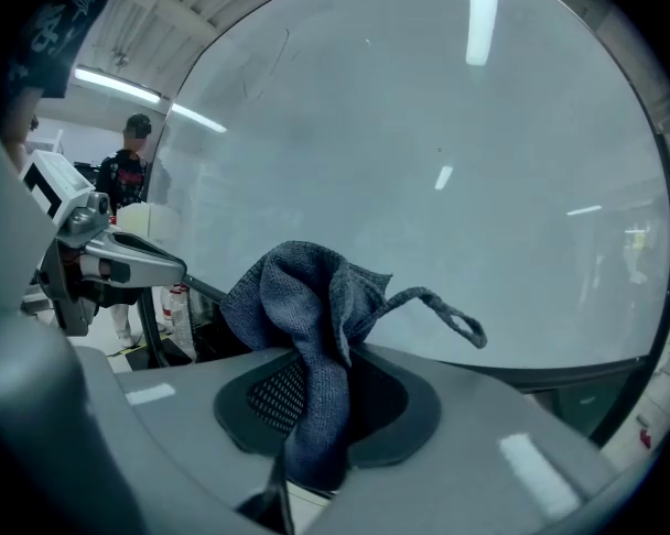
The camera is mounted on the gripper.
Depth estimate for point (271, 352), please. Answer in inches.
3.3
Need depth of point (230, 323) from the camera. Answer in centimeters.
10.0
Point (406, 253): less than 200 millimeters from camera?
No
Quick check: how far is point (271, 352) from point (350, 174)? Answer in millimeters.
303
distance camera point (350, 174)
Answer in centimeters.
28.2
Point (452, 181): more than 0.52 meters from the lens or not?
No
